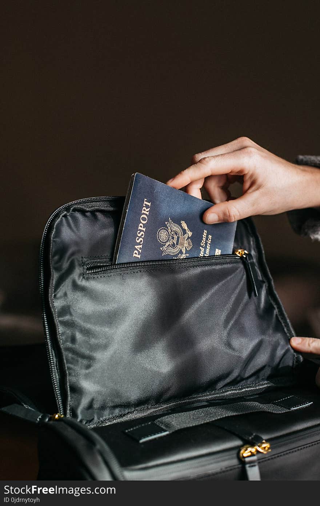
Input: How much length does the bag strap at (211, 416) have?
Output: 18.1 cm
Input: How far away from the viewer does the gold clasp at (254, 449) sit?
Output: 59.4 cm
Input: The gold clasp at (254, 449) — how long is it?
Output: 3.0 cm
